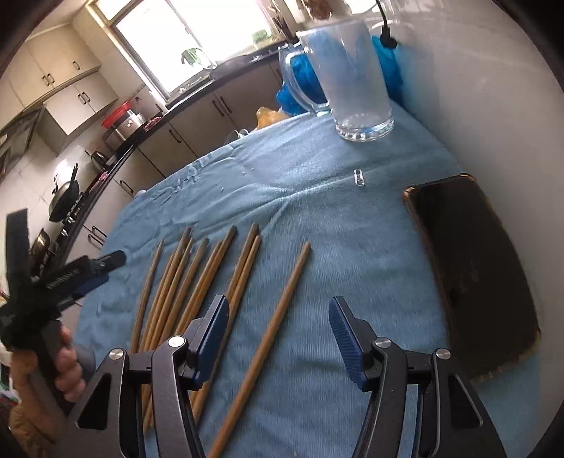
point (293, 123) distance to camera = 12.8 in.
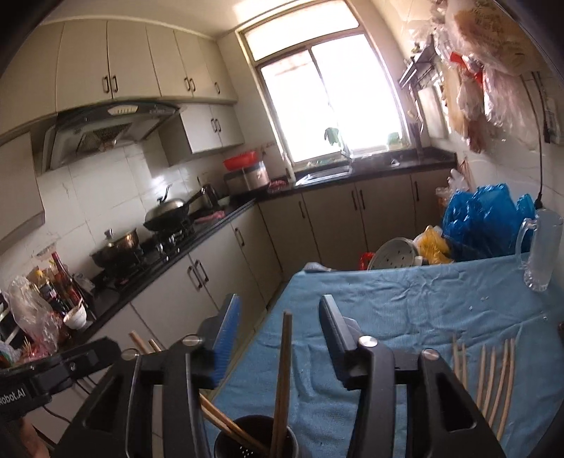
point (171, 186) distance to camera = 60.0 in.
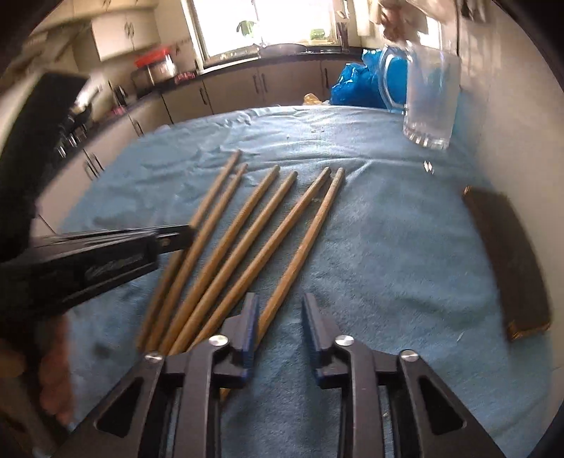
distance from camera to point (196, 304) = 5.4 in.
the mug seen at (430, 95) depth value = 7.1 in.
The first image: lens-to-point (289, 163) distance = 10.3 in.
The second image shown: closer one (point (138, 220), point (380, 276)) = Point (380, 276).
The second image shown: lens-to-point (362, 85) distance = 54.3 in.
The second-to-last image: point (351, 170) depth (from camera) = 53.9 in.
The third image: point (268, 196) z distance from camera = 7.6 in.
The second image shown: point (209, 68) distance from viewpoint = 54.4 in.
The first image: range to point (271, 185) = 9.9 in.
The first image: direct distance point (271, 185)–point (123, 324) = 11.0 in.
